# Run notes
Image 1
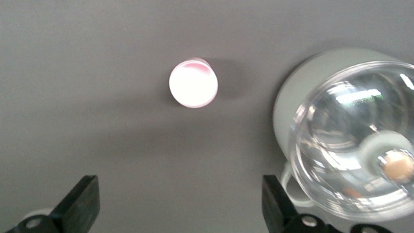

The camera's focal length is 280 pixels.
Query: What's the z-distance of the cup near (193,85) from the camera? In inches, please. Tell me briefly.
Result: Maybe 17.7 inches.
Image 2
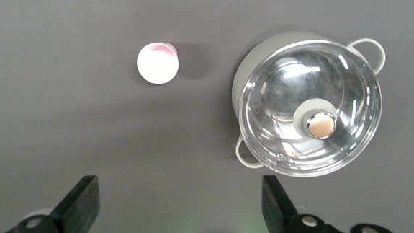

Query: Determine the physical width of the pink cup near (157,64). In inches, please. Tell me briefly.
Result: About 3.1 inches, judging by the image.
